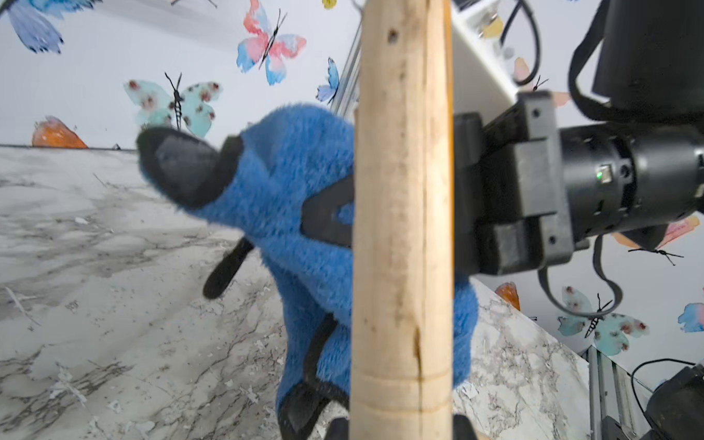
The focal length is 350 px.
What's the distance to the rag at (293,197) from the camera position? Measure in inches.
Maybe 5.6in.
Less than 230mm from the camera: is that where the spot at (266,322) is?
nope
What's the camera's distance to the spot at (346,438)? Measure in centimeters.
Roughly 7.9cm.
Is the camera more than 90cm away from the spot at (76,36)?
nope
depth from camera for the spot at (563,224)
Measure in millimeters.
Approximately 113mm.
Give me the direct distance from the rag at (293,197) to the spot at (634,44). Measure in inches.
About 6.0in, straight-line.
